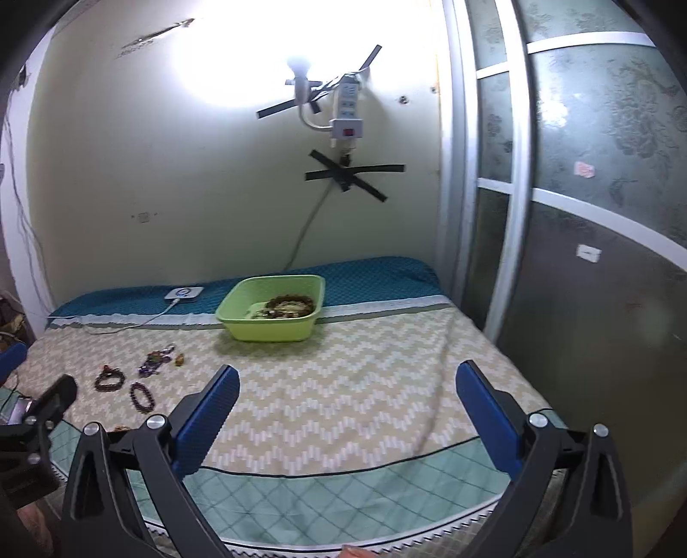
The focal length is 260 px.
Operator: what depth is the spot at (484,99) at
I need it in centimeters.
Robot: Roughly 41.3 cm from the viewpoint.
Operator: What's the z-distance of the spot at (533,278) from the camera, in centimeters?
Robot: Maybe 38.3 cm.
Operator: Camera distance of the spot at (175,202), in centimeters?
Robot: It's roughly 51.3 cm from the lens.
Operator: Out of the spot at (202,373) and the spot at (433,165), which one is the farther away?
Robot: Farther: the spot at (433,165)
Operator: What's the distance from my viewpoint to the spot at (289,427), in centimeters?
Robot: About 27.4 cm.
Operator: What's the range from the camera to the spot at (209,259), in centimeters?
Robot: Depth: 59.0 cm.
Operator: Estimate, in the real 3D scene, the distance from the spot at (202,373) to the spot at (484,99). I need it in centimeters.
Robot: Straight line: 77.3 cm.
